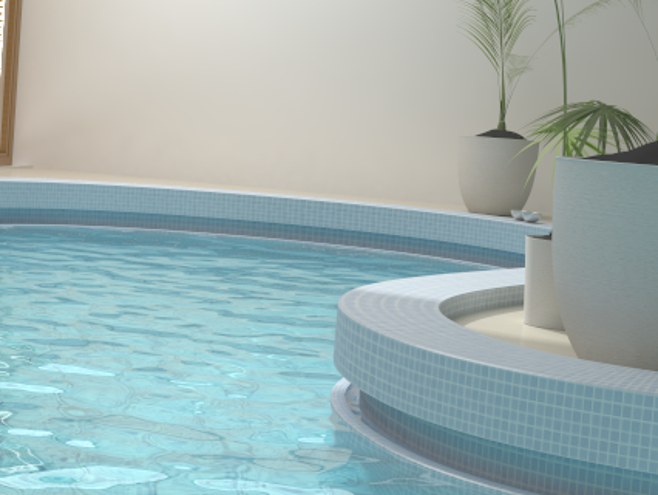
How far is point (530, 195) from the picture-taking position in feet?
41.5

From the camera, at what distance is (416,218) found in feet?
33.8

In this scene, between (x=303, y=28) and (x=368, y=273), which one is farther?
(x=303, y=28)

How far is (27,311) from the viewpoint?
6.12 metres

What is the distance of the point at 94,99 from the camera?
13.4 m

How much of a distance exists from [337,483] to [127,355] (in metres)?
1.77

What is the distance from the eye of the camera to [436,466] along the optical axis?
400 centimetres

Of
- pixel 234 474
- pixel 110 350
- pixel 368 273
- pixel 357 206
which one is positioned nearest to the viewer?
pixel 234 474

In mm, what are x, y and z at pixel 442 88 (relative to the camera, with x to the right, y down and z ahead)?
(1027, -1452, 12720)

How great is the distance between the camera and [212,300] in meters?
7.00

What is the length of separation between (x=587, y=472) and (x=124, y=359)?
203 cm

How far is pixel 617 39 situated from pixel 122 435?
9.26m

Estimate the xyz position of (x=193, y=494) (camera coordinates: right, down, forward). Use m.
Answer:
(-0.34, 0.62, 3.48)

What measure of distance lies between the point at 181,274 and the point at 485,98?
542 cm

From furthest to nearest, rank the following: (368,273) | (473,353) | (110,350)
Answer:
1. (368,273)
2. (110,350)
3. (473,353)

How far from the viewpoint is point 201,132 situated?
13.2 metres

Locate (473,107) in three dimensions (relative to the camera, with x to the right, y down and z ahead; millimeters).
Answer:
(1299, -1276, 12682)

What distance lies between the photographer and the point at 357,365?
173 inches

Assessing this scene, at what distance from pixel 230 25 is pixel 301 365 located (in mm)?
8108

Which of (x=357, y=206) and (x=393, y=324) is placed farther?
(x=357, y=206)

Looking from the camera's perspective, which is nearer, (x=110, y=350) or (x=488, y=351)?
(x=488, y=351)

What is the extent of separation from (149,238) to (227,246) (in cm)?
59

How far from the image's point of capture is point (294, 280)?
814 centimetres
